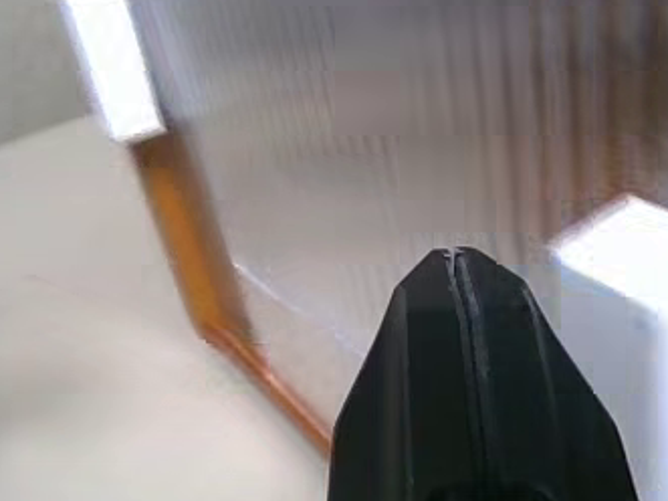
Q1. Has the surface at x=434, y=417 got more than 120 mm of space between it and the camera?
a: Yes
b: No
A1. b

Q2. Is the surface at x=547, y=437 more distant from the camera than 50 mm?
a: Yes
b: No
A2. a

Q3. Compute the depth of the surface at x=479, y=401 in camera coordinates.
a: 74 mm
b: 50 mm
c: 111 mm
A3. a

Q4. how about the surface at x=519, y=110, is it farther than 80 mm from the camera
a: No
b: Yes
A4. b

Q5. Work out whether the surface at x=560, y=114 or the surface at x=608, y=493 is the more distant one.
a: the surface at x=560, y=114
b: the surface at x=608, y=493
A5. a

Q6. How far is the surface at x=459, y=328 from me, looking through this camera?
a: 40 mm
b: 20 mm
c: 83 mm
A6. c

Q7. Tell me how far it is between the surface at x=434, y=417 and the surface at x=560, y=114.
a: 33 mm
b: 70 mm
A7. b

